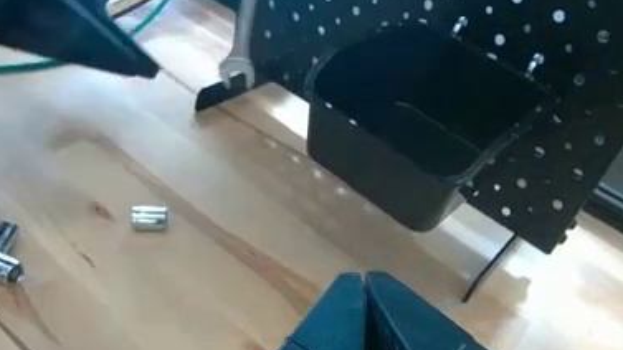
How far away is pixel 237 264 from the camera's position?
33.0 cm

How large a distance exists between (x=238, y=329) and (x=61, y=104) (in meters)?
0.244

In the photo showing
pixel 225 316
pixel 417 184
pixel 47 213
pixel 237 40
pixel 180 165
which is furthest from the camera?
pixel 237 40

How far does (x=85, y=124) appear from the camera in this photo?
0.410 metres

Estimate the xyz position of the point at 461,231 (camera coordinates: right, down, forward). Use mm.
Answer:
(108, 41, 383)

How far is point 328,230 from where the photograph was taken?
36.5cm

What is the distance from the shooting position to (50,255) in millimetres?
315

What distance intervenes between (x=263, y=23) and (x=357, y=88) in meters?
0.162

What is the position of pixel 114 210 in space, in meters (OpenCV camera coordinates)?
(-0.125, 0.023, 0.349)

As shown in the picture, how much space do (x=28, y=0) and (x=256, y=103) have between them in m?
0.199

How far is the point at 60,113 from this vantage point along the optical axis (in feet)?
1.364

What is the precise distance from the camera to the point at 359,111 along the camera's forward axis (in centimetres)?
31.7

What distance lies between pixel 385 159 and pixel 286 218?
0.134 metres

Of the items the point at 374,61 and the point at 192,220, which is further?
the point at 192,220

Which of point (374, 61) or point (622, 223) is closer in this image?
point (374, 61)

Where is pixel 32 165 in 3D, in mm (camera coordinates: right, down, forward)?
(-187, -6, 369)

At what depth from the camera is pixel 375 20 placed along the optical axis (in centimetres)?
36.7

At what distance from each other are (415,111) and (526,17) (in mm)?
84

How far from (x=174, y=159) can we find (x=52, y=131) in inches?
3.59

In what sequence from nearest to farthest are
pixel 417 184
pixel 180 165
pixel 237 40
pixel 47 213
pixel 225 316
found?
pixel 417 184 < pixel 225 316 < pixel 47 213 < pixel 180 165 < pixel 237 40

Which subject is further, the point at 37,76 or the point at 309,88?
the point at 37,76

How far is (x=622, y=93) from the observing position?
10.98 inches

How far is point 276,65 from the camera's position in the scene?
1.469 feet
